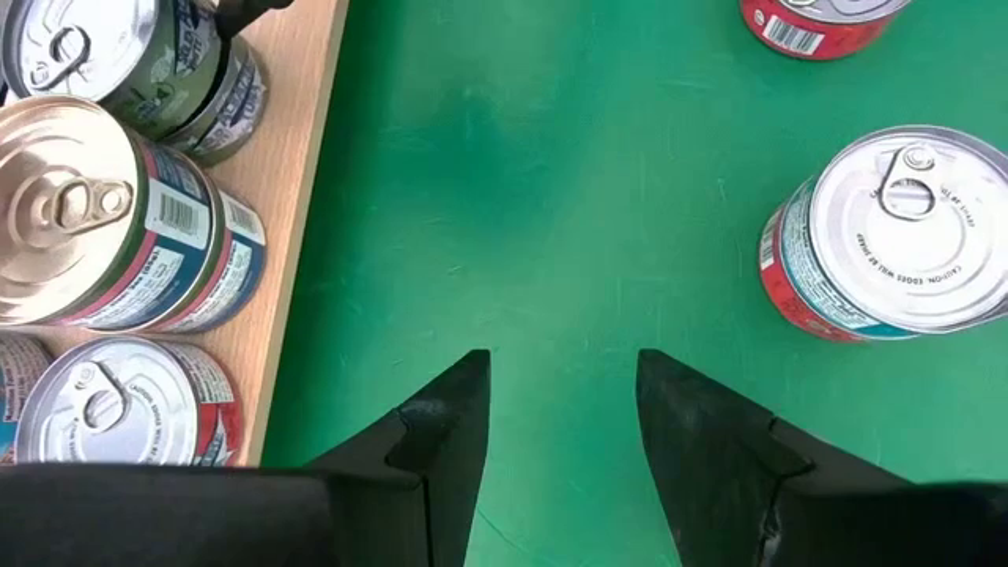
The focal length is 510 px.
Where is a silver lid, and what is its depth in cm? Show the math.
Location: (911, 189)
Endpoints: (908, 126), (908, 328)
Apparent size = 328 − 126 = 202 px
Real size ≈ 8.3 cm
Depth = focal length × real size / apparent size = 510 × 8.3 / 202 = 21.0 cm
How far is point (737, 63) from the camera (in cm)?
28.9
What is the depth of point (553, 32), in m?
0.306
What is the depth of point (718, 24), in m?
0.294
